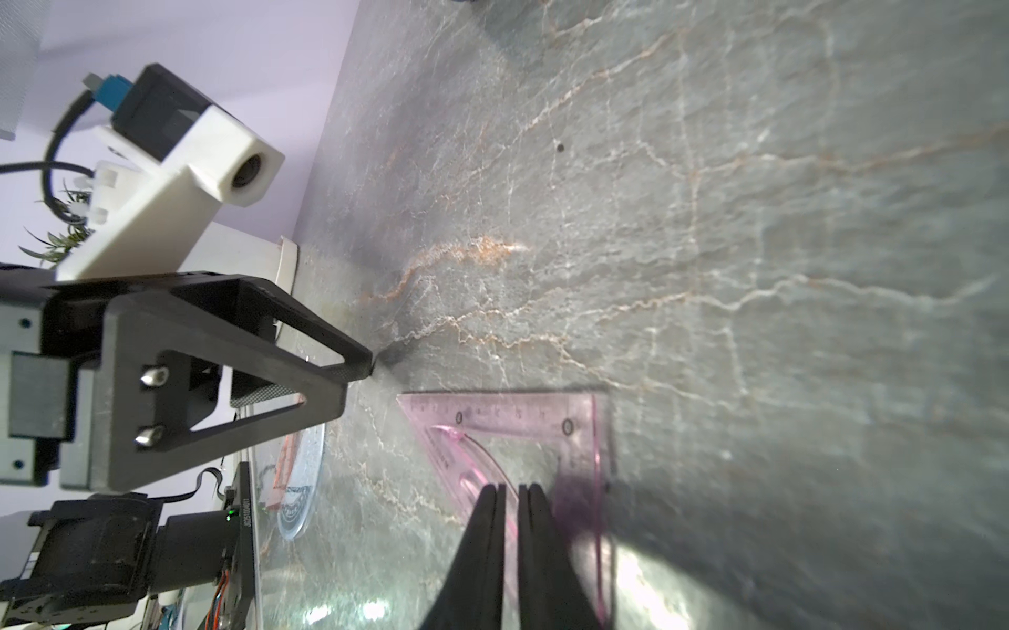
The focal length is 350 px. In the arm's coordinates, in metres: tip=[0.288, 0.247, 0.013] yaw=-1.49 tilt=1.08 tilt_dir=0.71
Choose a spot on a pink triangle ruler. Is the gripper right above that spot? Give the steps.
Pink triangle ruler: pixel (524, 431)
Where the gripper would land: (537, 503)
Error right in the image: about -0.005 m
Error up in the image: about 0.018 m
Image right, in the arm's axes = (cos(yaw), sin(yaw)) = (cos(-1.49), sin(-1.49)) = (0.081, -0.997)
Image up, in the arm's axes = (-sin(yaw), cos(yaw)) = (0.997, 0.081)
Move = error right * image right + error up * image up = -0.005 * (0.081, -0.997) + 0.018 * (0.997, 0.081) = (0.018, 0.006) m
Goal = tip + move = (0.288, 0.247) + (0.018, 0.006) = (0.306, 0.253) m
Distance to move = sqrt(0.018^2 + 0.006^2) = 0.019 m
Lined up (within 0.02 m)? 0.019 < 0.02, so yes
